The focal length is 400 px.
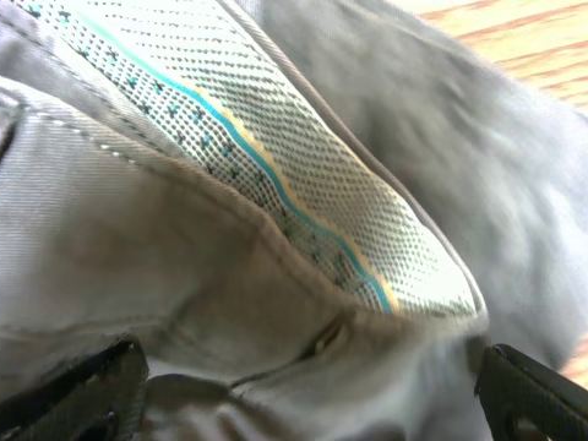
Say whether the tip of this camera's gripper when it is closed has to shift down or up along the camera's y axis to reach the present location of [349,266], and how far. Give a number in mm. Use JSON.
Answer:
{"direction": "up", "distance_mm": 21}

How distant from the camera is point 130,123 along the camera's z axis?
0.364 feet

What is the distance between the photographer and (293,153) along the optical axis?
0.112 meters

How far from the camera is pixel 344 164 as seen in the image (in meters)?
0.112

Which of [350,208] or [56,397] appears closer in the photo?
[56,397]

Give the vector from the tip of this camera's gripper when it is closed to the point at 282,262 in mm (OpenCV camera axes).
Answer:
(-7, -22, 24)

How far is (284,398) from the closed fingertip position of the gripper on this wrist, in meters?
0.039

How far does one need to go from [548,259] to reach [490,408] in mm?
59

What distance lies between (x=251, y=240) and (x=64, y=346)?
0.063 m

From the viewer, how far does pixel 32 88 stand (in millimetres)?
108

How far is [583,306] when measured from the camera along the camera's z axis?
0.127 m

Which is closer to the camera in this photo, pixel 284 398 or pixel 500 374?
pixel 500 374

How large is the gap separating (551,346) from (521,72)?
89mm

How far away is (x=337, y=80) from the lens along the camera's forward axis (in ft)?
0.367

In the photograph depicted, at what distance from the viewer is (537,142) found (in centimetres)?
11.8

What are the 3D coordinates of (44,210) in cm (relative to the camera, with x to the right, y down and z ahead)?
(-6.9, -0.3, 11.2)

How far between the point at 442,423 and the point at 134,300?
4.20 inches

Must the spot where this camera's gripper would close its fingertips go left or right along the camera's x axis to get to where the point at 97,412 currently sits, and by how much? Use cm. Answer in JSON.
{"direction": "left", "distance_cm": 4.2}

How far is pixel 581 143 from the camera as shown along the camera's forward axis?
0.119m

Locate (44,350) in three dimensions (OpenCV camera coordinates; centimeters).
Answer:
(-7.2, 3.8, 11.8)

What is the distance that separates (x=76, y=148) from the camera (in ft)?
0.360

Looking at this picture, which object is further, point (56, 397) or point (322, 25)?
point (322, 25)

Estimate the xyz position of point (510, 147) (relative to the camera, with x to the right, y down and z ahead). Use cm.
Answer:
(6.6, -2.2, 11.7)

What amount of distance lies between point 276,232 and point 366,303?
35mm
